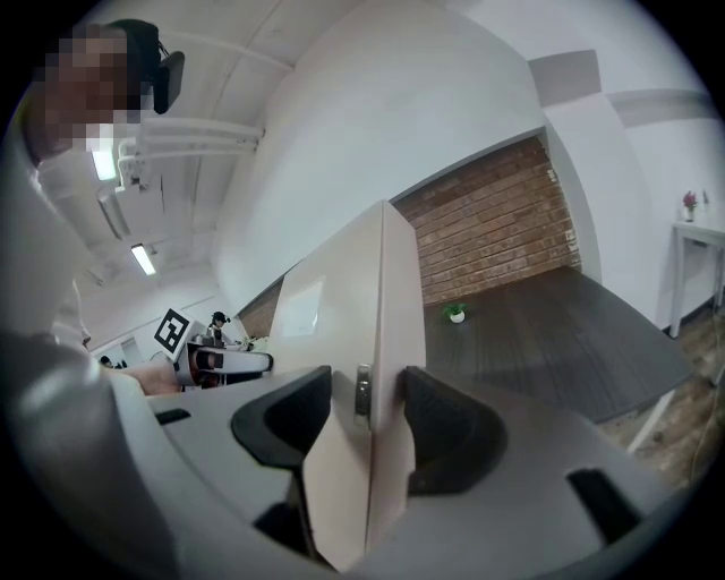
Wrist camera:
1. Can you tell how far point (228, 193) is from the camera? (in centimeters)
184.9
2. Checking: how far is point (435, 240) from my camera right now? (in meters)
0.911
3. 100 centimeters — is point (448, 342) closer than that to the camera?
yep
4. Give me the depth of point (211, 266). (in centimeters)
339.0
